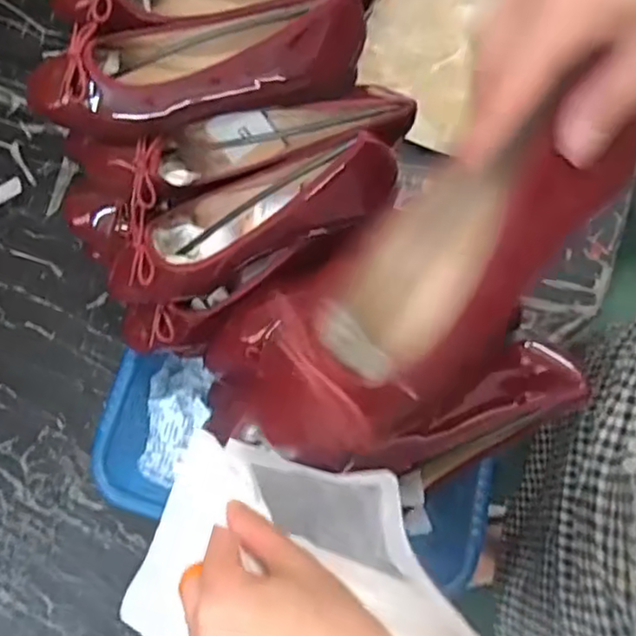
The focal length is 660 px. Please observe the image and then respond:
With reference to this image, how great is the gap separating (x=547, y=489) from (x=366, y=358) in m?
0.429

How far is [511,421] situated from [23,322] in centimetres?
49.8

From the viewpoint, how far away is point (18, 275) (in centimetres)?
71.0

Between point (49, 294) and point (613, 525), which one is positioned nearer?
point (613, 525)

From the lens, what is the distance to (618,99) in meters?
0.267

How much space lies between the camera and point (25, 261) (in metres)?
0.715

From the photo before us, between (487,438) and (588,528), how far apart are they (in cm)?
9.5

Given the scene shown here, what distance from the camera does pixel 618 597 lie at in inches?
18.87

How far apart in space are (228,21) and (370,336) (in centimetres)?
26.8

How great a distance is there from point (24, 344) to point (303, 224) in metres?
0.384

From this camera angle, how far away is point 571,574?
57.9cm

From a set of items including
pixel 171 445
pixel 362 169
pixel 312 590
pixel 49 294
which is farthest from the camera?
pixel 49 294

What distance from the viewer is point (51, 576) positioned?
63.7 centimetres

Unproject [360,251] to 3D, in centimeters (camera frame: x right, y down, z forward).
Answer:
(2.2, -3.8, 35.5)

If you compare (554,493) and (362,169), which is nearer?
(362,169)

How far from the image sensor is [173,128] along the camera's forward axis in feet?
1.563

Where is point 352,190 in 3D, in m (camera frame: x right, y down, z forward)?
(0.023, -0.091, 0.457)

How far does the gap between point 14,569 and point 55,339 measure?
218 millimetres

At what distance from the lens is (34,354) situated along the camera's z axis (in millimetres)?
693

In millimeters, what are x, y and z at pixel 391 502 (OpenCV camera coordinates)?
(39, 99, 390)

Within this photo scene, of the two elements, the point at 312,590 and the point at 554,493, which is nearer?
the point at 312,590

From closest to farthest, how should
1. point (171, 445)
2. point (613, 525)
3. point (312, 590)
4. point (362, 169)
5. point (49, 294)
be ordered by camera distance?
1. point (312, 590)
2. point (362, 169)
3. point (613, 525)
4. point (171, 445)
5. point (49, 294)

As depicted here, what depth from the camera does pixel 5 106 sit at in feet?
2.501
